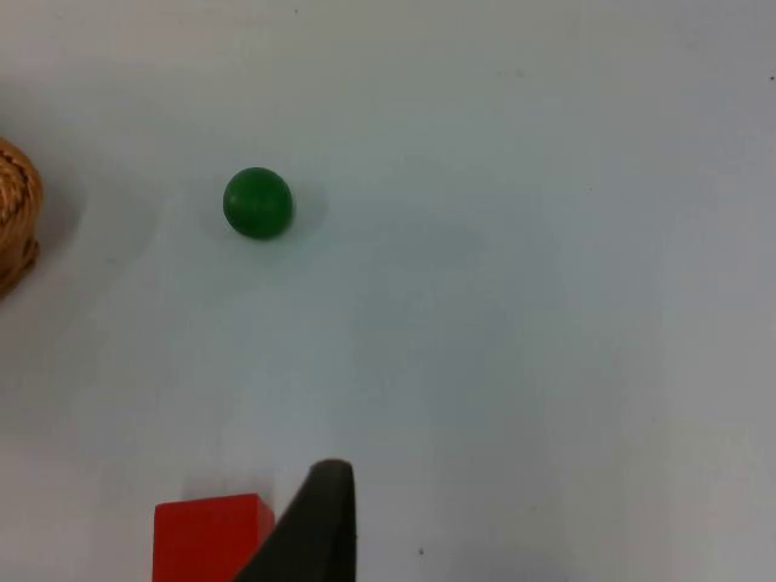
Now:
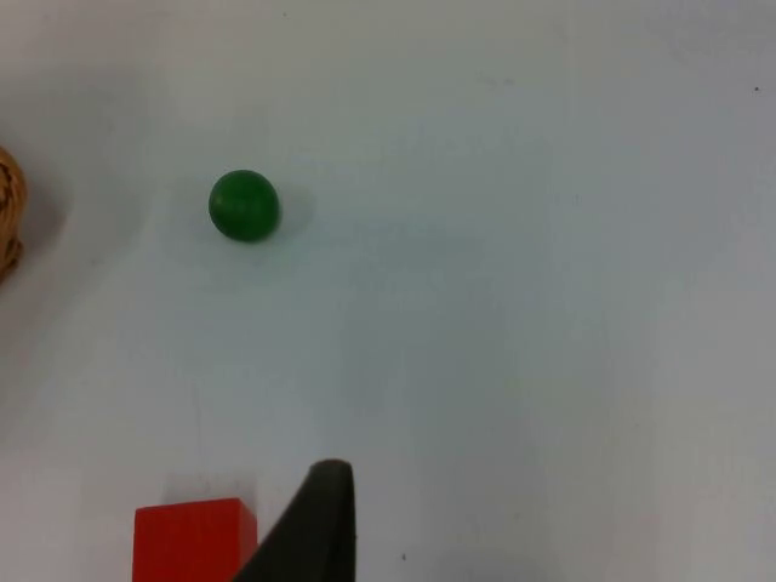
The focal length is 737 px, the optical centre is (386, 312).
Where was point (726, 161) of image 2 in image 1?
[740, 153]
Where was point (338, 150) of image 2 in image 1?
[350, 147]
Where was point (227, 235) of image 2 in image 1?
[241, 233]
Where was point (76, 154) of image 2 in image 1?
[91, 155]
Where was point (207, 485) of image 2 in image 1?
[225, 481]
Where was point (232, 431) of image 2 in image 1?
[248, 427]
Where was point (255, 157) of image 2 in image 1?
[267, 155]
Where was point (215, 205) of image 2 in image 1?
[229, 203]
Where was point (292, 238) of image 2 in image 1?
[305, 235]
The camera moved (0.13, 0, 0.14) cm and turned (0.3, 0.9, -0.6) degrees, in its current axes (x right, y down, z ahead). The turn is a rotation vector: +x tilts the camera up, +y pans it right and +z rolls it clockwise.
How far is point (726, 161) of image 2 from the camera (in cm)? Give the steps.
Same point in image 1: (740, 153)
Lens distortion: small
Without the rotation = (740, 153) rotated by (-0.3, -0.9, 0.6) degrees = (727, 162)
Parallax in x = 727 - 726 = 1 px, too small to triangulate
Depth: about 50.3 cm
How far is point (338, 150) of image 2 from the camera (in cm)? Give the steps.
Same point in image 1: (350, 147)
Lens distortion: small
Without the rotation = (350, 147) rotated by (-0.3, -0.9, 0.6) degrees = (340, 150)
Parallax in x = 340 - 338 = 2 px, too small to triangulate
Depth: about 51.6 cm
